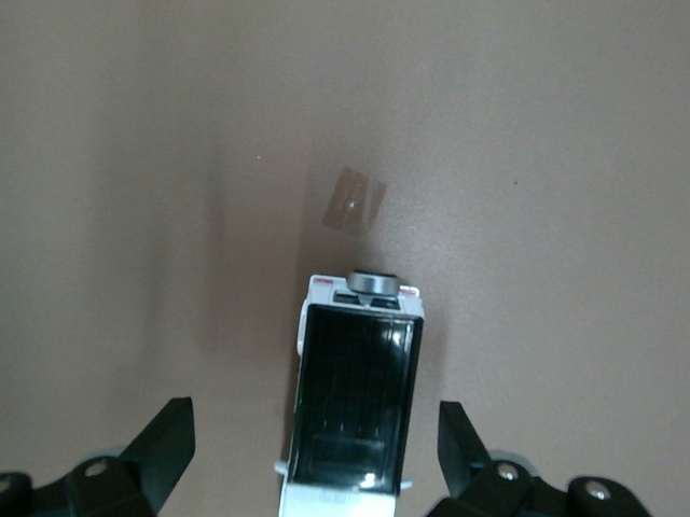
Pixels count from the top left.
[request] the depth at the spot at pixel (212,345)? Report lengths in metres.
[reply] 0.204 metres
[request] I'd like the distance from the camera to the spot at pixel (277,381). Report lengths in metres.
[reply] 0.205 metres
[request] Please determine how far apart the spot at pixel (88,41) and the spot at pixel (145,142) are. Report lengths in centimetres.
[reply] 5.4 centimetres
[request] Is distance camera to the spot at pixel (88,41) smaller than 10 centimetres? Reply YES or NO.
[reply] NO
